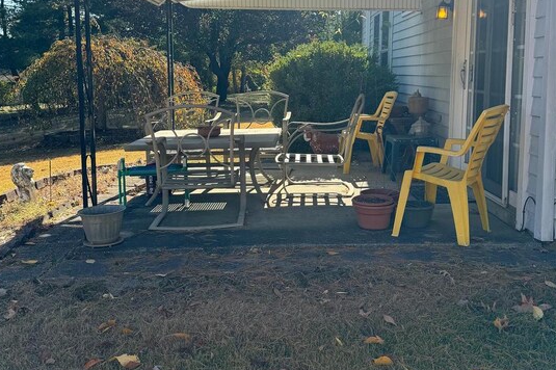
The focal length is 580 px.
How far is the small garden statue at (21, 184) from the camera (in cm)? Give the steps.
Endpoints: (20, 162), (25, 201)
Physical span ≈ 38.7 cm
Apparent span = √((25 - 20)² + (201 - 162)²) = 39 px
Distance = focal length × physical span / apparent span = 580 × 38.7 / 39 = 575.5 cm
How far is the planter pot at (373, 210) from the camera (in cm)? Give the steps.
Endpoints: (352, 205), (395, 205)
Physical span ≈ 33.9 cm
Apparent span = 395 - 352 = 43 px
Distance = focal length × physical span / apparent span = 580 × 33.9 / 43 = 457.3 cm
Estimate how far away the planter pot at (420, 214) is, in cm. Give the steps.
Endpoints: (417, 198), (417, 230)
Physical span ≈ 25.9 cm
Apparent span = 230 - 198 = 32 px
Distance = focal length × physical span / apparent span = 580 × 25.9 / 32 = 469.4 cm
